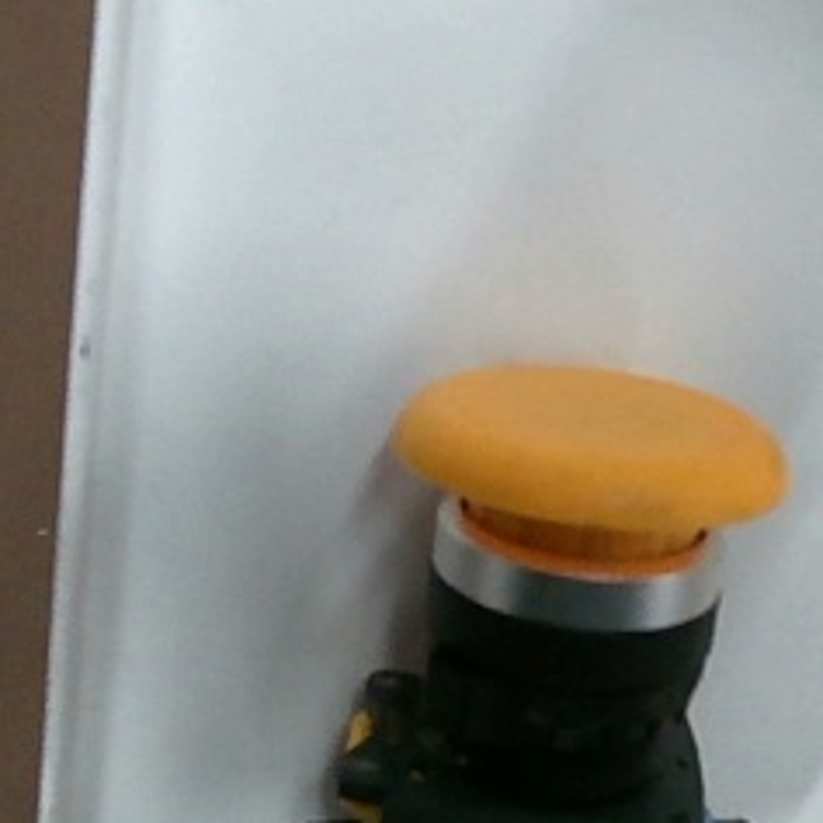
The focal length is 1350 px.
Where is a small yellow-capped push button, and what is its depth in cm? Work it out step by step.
Position in the image: (585, 463)
Edge pixels: (396, 427), (778, 497)
Apparent size = sqrt((778 - 396)^2 + (497 - 427)^2) = 388 px
Physical size ≈ 4.0 cm
Distance from the camera = focal length * physical size / apparent size = 1350 * 4.0 / 388 = 13.9 cm
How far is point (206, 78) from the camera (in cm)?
13.6
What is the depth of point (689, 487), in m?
0.132
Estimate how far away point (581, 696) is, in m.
0.136
